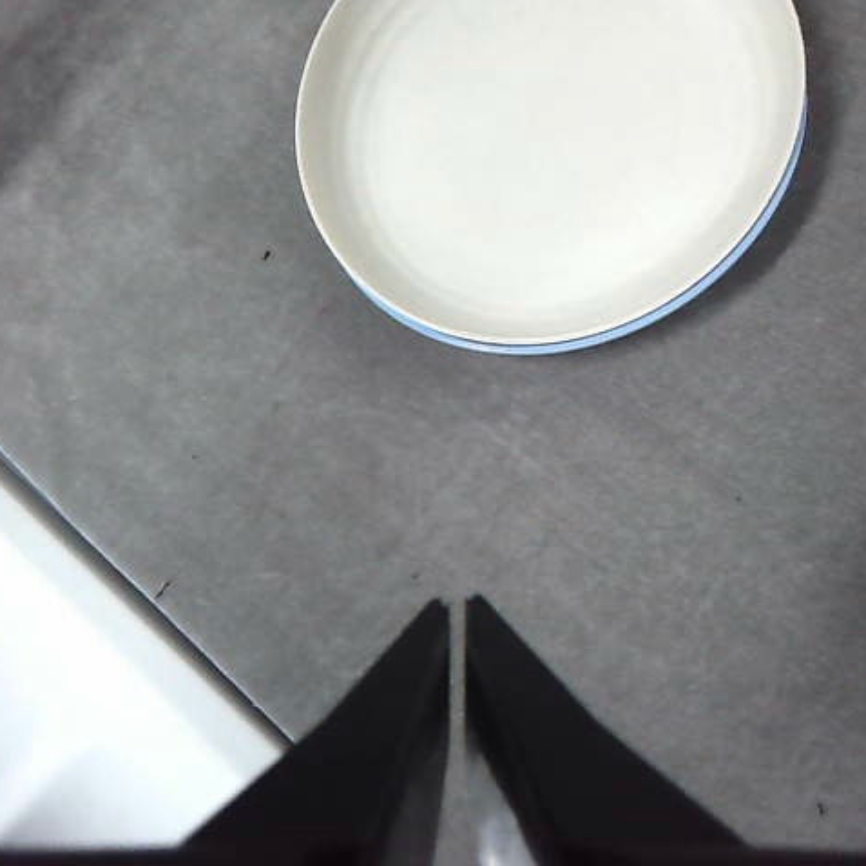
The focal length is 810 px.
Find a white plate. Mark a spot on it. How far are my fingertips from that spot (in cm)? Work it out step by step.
Where the fingertips would meet: pixel (459, 624), depth ≈ 12.3 cm
White plate: pixel (537, 169), depth ≈ 34.9 cm
Forward = object depth − fingertip depth = 34.9 − 12.3 = 22.6 cm
Right of the fingertips ≈ 3.5 cm
Down from the fingertips ≈ -14.1 cm
Distance = √(forward² + right² + down²) = √(22.6² + 3.5² + (-14.1)²) = 26.9 cm
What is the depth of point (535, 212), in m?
0.345
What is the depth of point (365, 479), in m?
0.344
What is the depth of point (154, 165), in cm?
41.6
